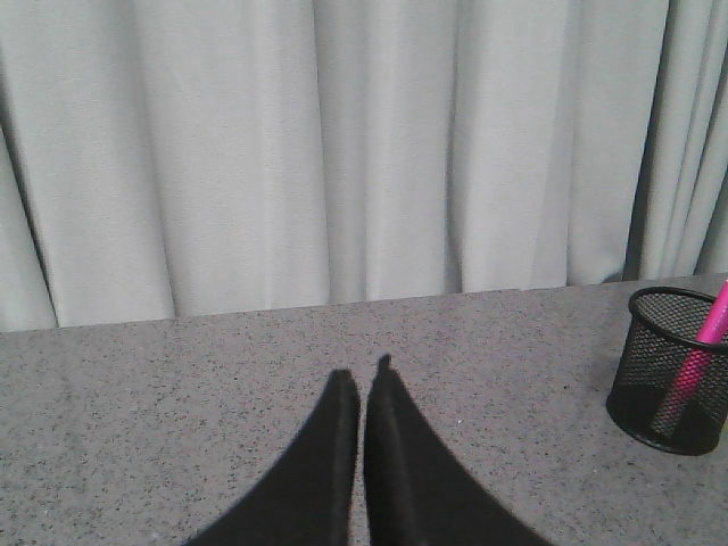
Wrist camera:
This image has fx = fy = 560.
Q: Where along the depth axis is the spot at pixel (527, 390), counting from the camera? No need to be exact.
A: 19 inches.
Q: How much distance separates the camera from the bin seen at (643, 377)? No need to be exact.
A: 17 inches.
Q: Checking: how far is the bin seen at (643, 377) from the spot at pixel (542, 107)? No need to be exact.
A: 11 inches.
Q: camera distance: the spot at pixel (81, 112) less than the spot at pixel (542, 107)?
A: Yes.
Q: how about the spot at pixel (601, 130), is it farther than 40 inches from the camera
A: No.
